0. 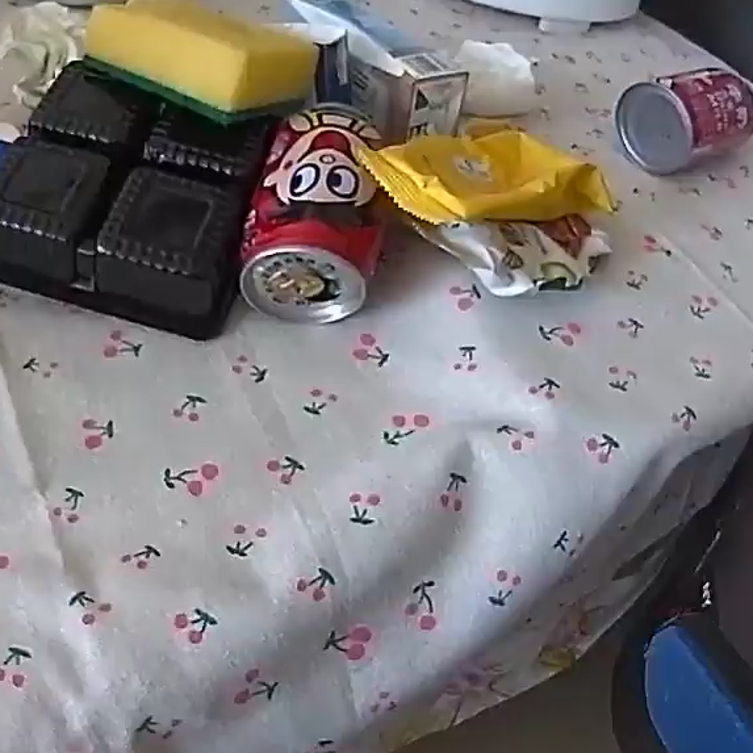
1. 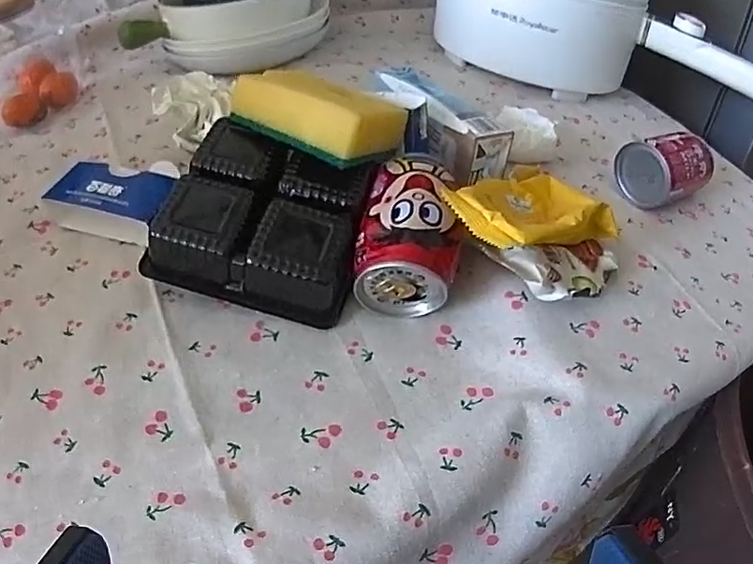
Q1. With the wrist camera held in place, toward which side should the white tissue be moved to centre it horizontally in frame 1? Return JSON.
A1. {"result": "right"}

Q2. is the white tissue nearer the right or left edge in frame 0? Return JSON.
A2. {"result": "left"}

